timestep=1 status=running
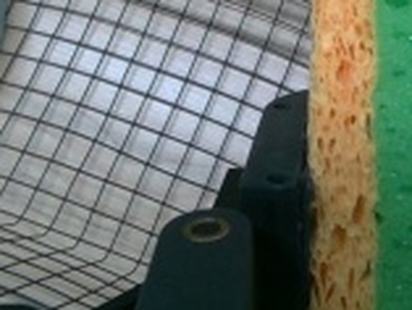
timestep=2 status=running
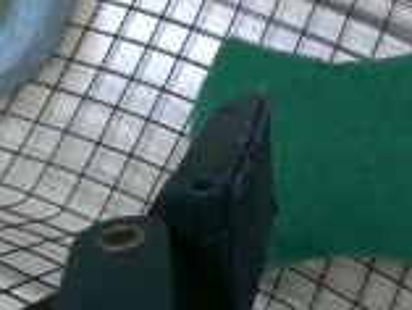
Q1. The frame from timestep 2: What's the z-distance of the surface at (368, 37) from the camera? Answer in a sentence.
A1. From where the picture was taken, the surface at (368, 37) is about 19.5 cm away.

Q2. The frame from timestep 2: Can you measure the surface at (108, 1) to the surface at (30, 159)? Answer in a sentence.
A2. From the surface at (108, 1) to the surface at (30, 159) it is 6.4 cm.

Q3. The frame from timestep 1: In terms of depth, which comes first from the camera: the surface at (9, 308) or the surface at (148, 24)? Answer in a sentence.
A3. Looking at the surface at (9, 308) and the surface at (148, 24), what sits nearer the lens is the surface at (9, 308).

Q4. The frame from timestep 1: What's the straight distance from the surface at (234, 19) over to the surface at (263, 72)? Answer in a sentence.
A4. The estimated distance from the surface at (263, 72) to the surface at (234, 19) is 2.8 cm.

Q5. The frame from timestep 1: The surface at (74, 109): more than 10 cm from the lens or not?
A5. Yes

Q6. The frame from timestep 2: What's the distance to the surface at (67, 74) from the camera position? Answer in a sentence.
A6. The range from the camera to the surface at (67, 74) is 22.6 cm.

